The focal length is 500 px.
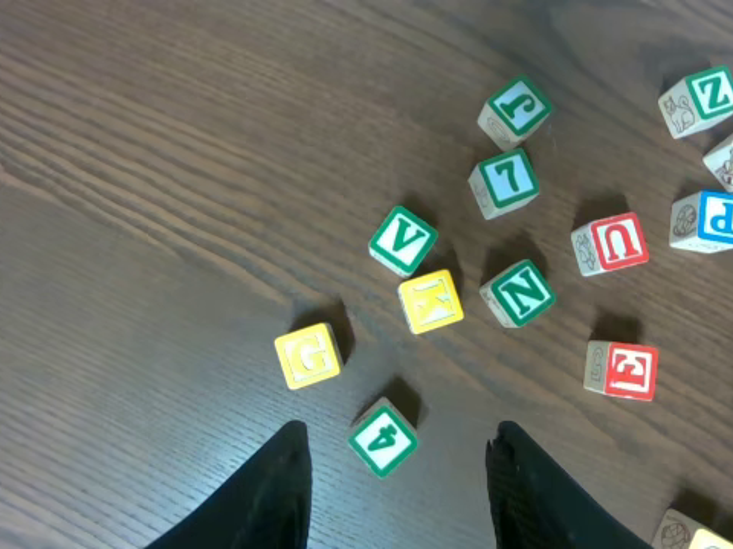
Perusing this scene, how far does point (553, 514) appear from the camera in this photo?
0.195ft

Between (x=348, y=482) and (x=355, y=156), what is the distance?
0.203 m

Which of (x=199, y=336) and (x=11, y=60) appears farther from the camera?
(x=11, y=60)

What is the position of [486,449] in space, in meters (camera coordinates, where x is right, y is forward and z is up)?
(0.074, 0.299, -0.107)

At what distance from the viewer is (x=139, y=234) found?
320 mm

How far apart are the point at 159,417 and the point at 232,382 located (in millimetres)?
48

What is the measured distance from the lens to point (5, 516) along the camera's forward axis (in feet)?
0.995

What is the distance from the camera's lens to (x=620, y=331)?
0.999 feet

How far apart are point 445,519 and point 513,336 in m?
0.119

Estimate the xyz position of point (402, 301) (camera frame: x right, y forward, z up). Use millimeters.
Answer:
(21, 286, -15)

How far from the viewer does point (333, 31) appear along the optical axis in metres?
0.331

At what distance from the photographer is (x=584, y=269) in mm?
303

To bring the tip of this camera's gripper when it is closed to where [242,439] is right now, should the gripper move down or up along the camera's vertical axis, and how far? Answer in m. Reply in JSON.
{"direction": "down", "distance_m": 0.066}

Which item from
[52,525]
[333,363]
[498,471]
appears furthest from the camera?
[52,525]

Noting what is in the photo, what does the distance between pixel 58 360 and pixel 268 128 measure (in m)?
0.193

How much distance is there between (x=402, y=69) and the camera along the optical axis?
0.327 meters

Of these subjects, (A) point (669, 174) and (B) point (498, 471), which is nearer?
(B) point (498, 471)

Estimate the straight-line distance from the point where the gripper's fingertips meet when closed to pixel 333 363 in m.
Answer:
0.185

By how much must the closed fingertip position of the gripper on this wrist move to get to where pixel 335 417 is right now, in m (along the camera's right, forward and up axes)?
(-0.023, 0.209, -0.053)

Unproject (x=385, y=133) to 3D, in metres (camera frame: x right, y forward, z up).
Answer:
(0.013, 0.323, 0.092)

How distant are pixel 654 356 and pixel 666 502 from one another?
9.9cm

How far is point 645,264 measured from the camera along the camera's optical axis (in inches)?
12.14

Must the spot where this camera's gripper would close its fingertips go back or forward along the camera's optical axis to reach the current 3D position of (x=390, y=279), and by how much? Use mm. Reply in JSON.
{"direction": "forward", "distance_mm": 217}

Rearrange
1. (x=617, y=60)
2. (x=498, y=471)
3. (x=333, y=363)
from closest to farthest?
(x=498, y=471) < (x=333, y=363) < (x=617, y=60)

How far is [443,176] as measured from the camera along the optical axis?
1.045 feet

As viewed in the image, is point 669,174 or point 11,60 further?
point 11,60

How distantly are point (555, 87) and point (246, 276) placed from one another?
0.777ft
